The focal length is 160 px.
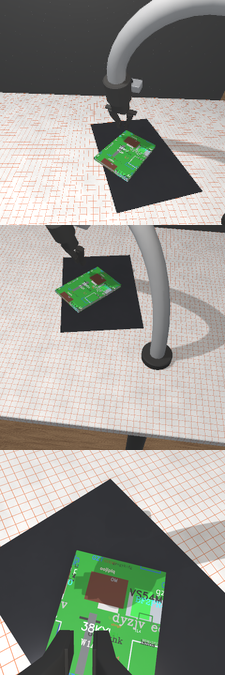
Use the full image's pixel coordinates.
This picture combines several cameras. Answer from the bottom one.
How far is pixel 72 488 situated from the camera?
28.1cm

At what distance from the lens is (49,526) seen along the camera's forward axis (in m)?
0.251

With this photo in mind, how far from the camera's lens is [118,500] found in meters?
0.284

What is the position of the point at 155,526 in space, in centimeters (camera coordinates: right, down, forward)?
(7.1, -6.0, 27.8)

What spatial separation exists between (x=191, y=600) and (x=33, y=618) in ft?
0.727

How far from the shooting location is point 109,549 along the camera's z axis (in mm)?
254

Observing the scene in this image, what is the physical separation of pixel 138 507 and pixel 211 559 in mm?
143

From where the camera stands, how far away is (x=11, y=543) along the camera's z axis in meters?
0.234

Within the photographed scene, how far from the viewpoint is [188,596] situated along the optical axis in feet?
0.816

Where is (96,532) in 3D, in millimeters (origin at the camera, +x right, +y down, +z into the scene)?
(-25, -48, 260)

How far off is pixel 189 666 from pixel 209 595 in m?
0.100

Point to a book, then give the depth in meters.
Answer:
(112, 609), 0.216 meters

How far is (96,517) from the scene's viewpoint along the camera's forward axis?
268 mm

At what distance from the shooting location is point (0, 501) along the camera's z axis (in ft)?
0.834
